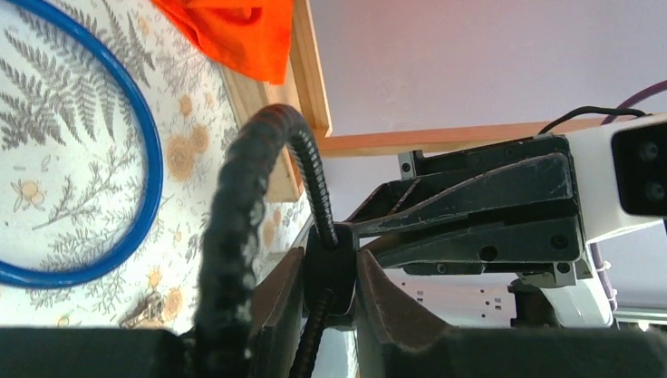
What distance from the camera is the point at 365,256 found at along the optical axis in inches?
5.01

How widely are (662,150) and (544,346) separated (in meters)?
0.185

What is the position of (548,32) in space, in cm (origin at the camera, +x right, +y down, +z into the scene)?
(36.0, -26.2, 65.3)

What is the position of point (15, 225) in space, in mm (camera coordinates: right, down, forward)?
(-194, 22, 236)

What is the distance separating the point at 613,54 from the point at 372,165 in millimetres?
462

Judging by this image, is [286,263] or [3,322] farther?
[3,322]

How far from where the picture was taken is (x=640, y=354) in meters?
0.032

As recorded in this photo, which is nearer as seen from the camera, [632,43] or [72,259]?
[72,259]

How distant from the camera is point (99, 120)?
0.298 m

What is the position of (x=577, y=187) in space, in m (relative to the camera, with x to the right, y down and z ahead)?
(0.122, -0.001, 0.192)

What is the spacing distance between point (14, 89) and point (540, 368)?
30.7 cm

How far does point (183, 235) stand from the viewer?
1.279ft

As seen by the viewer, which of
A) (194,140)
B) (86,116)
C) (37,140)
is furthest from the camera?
(194,140)

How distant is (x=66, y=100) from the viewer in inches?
10.72

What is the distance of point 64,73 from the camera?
0.272 metres

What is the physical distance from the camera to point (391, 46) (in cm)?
71.8

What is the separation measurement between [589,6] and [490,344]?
77.3cm

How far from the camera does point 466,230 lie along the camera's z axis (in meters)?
0.191

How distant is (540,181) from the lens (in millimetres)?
185

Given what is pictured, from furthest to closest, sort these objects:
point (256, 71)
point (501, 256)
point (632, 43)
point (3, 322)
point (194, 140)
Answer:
1. point (632, 43)
2. point (256, 71)
3. point (194, 140)
4. point (3, 322)
5. point (501, 256)

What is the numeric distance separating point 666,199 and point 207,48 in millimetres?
413

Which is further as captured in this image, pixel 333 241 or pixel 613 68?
pixel 613 68

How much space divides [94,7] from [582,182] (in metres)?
0.350
